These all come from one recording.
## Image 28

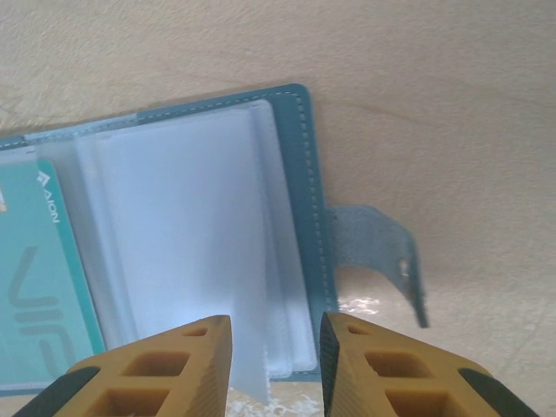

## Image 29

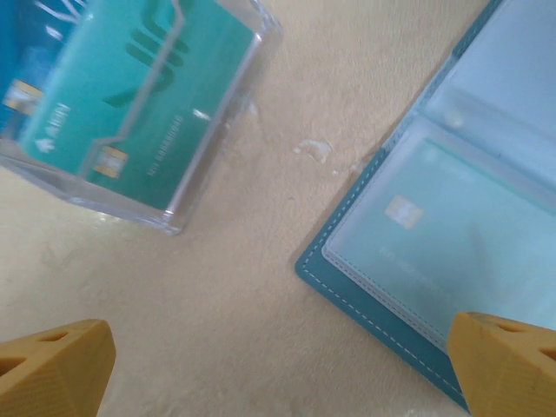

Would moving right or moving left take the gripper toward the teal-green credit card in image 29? Left
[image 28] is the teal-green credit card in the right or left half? Left
